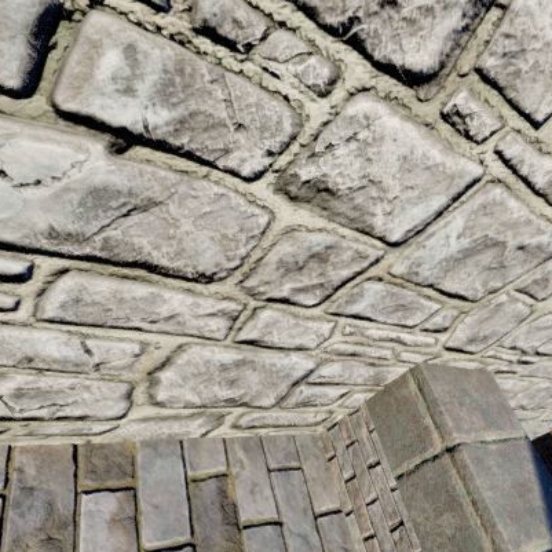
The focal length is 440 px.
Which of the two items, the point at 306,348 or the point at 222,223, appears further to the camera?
the point at 306,348

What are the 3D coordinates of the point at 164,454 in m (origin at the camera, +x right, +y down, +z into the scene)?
(-0.61, 1.00, 2.54)

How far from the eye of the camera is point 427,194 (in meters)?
1.52

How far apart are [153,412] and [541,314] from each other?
7.74ft

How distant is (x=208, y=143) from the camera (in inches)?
46.4

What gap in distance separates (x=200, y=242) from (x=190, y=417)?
136 cm

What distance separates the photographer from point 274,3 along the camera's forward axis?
95cm

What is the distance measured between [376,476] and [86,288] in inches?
87.0

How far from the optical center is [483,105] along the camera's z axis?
1.27m

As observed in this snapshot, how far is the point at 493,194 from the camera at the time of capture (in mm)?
1602

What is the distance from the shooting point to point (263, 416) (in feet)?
8.93

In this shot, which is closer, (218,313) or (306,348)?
(218,313)

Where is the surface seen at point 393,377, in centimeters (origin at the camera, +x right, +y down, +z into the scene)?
(77, 66, 279)

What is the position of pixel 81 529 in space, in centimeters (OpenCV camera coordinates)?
(-88, 117, 212)

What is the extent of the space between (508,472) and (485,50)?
2.37 m

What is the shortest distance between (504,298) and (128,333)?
1902 millimetres

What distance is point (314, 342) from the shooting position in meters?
2.15

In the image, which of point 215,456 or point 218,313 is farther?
point 215,456

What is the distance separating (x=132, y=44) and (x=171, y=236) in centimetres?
56

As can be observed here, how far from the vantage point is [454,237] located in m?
1.76

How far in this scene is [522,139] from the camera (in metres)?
1.41

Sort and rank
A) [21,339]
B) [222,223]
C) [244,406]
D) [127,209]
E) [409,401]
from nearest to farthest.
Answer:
1. [127,209]
2. [222,223]
3. [21,339]
4. [244,406]
5. [409,401]

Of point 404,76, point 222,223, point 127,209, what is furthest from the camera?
point 222,223
